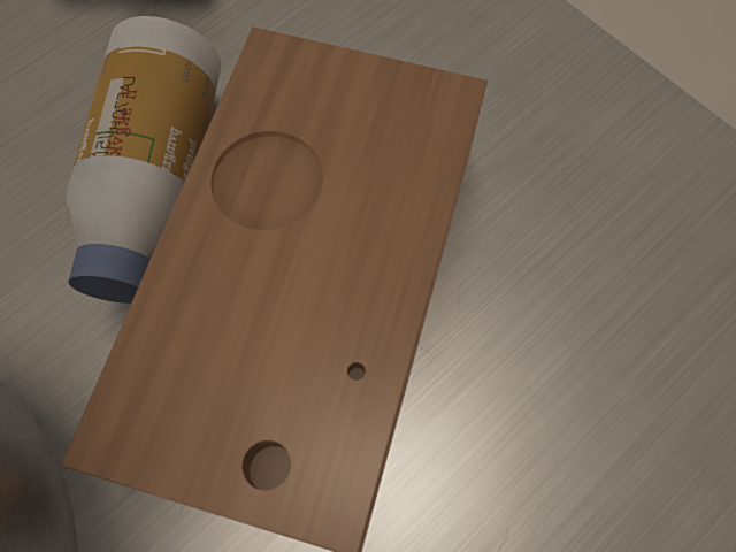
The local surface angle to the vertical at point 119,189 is 62 deg.
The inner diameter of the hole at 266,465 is 1.5 cm.
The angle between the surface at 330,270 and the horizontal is 0 deg.
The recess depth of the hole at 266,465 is 1.5 cm.
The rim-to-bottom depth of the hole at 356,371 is 0.8 cm.
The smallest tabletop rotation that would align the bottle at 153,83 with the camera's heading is 7 deg.
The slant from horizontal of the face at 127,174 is 15 deg.
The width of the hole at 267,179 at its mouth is 4.1 cm.
